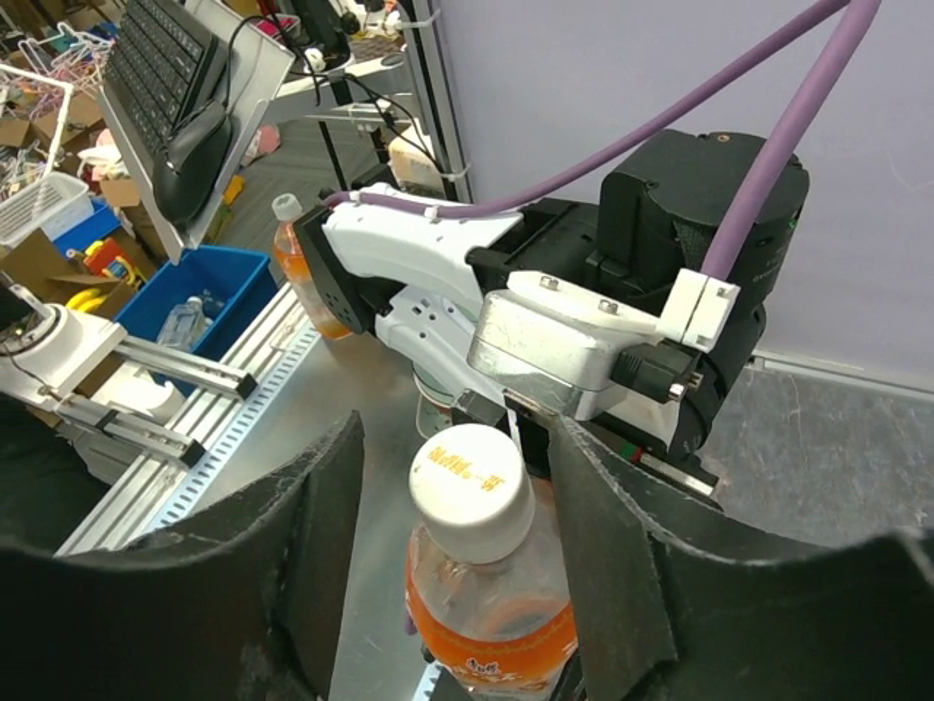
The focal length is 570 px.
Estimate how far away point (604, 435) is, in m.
0.194
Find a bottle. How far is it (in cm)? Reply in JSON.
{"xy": [286, 208], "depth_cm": 66.8}
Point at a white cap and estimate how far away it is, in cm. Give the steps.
Position in the image: (469, 481)
Endpoints: (445, 430), (503, 557)
Span in the image = sqrt((503 - 445)^2 + (557 - 430)^2) = 140 px
True span ≈ 3.4 cm
Distance from the camera = focal length * true span / span in the image = 570 * 3.4 / 140 = 13.8 cm
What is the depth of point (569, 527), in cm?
12.4
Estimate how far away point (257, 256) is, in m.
1.534
